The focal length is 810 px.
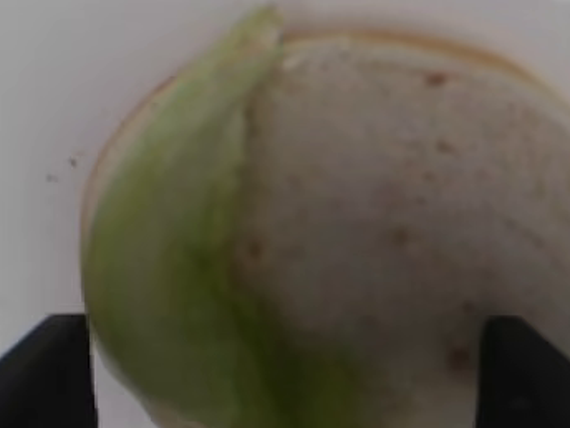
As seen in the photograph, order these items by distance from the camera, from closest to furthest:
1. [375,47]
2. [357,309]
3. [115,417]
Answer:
[375,47] < [357,309] < [115,417]

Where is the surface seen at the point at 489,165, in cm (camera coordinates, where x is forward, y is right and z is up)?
(11.8, 3.0, 0.7)

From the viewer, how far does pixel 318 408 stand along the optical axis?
0.14m

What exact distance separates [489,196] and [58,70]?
0.07 m

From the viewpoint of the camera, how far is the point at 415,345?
13.6 centimetres

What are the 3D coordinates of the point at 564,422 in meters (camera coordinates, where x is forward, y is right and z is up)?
(0.090, 0.030, -0.022)

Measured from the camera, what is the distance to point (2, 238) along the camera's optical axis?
15.3 cm

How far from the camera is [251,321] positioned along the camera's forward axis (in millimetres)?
136

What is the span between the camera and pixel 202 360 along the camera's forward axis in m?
0.14

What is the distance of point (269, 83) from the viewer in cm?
11.7

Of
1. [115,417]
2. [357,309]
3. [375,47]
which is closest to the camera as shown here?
[375,47]

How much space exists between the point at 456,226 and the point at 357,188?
0.053 ft

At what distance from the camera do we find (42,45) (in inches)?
5.22

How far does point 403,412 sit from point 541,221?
1.69 inches

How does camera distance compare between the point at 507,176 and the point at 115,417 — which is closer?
the point at 507,176

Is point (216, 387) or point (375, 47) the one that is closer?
point (375, 47)

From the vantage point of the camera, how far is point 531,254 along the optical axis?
12.5 cm

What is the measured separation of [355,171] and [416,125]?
12mm

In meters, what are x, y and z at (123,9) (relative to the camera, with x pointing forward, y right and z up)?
(0.127, -0.026, 0.033)

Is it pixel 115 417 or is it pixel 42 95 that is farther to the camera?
pixel 115 417

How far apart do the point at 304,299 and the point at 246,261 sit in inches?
0.46

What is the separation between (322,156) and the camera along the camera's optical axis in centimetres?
12.1
